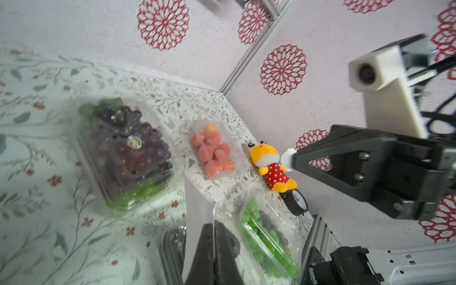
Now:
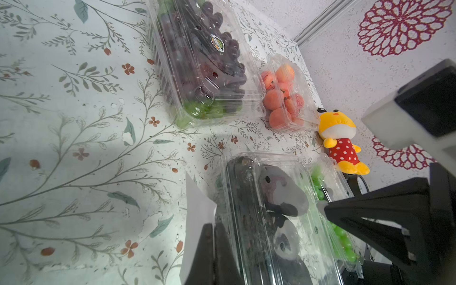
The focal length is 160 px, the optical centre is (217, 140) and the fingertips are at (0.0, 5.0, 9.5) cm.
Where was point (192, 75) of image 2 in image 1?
[118, 172]
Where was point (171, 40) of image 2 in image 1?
[92, 148]
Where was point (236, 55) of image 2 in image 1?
[158, 138]
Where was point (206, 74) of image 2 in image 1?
[130, 168]
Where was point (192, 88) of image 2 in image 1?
[119, 184]
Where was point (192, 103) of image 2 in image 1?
[121, 196]
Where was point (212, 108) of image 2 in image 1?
[144, 188]
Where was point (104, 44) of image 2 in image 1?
[26, 166]
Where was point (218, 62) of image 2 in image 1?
[140, 153]
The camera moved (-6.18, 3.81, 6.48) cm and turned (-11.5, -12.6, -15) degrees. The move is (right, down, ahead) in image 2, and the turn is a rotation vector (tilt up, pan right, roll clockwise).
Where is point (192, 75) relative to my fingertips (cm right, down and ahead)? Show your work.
Same point in image 1: (118, 172)
Lens distortion: small, but non-square pixels can throw off triangulation
Depth ≈ 18.7 cm
Right of the camera ≈ -2.8 cm
Down from the camera ≈ -7.1 cm
From the fingertips = (right, down, depth) - fingertips = (-2.8, -7.1, 18.7) - (0.0, 5.0, 9.5) = (-2.8, -12.1, 9.2) cm
Between the fingers? no
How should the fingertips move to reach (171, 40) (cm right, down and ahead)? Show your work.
Same point in image 1: (92, 148)
Lens distortion: small, but non-square pixels can throw off triangulation
Depth ≈ 19.1 cm
Right of the camera ≈ -5.4 cm
Down from the camera ≈ -11.3 cm
From the fingertips = (right, down, depth) - fingertips = (-5.4, -11.3, 19.1) - (0.0, 5.0, 9.5) = (-5.4, -16.3, 9.6) cm
Between the fingers? no
